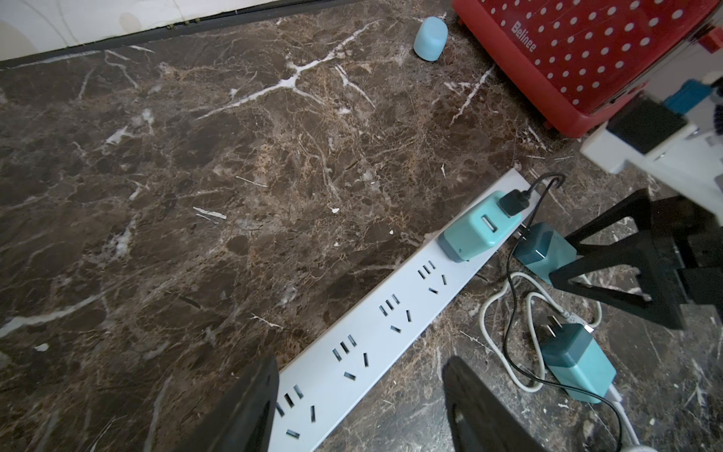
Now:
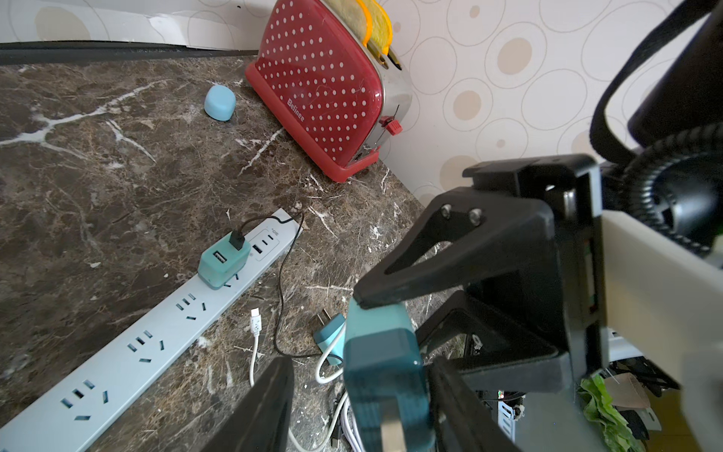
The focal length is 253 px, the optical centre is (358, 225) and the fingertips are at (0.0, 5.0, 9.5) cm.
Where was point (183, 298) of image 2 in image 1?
[423, 265]
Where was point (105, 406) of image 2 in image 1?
[366, 369]
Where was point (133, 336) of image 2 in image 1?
[383, 298]
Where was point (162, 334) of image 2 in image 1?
[408, 302]
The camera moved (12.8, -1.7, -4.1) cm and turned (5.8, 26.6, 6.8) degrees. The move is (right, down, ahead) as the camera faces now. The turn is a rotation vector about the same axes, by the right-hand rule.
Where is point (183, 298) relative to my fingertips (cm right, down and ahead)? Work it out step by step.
Same point in image 1: (423, 265)
Lens distortion: small
Corrected for the turn = (423, 265) rotated by (-5.8, -26.6, -6.8) degrees = (310, 290)
Parallax in x = 310 - 183 = 127 px
Pixels from centre = 310 - 358 = -48 px
Depth = (focal length * move right - pixels from centre * move ahead) / parallax = (253 * 12.8 - (-48) * (-4.1)) / 127 = (3238.4 - 196.8) / 127 = 3041.6 / 127 = 23.9 cm
Right of the camera: about -16.5 cm
Down from the camera: about 6.5 cm
From the fingertips = (right, down, depth) - fingertips = (-16.5, 6.5, 23.9) - (0.0, 5.0, 9.5) = (-16.5, 1.5, 14.4) cm
Would closing now pinch that exact spot? no
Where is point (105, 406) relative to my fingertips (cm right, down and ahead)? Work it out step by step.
Same point in image 1: (366, 369)
Lens distortion: small
Corrected for the turn = (366, 369) rotated by (-5.8, -26.6, -6.8) degrees = (260, 425)
Parallax in x = 260 - 105 = 155 px
Pixels from centre = 260 - 358 = -98 px
Depth = (focal length * move right - pixels from centre * move ahead) / parallax = (253 * 12.8 - (-98) * (-4.1)) / 155 = (3238.4 - 401.8) / 155 = 2836.6 / 155 = 18.3 cm
Right of the camera: about -18.4 cm
Down from the camera: about 12.3 cm
From the fingertips = (right, down, depth) - fingertips = (-18.4, 12.3, 18.3) - (0.0, 5.0, 9.5) = (-18.4, 7.3, 8.8) cm
Would closing now pinch that exact spot? no
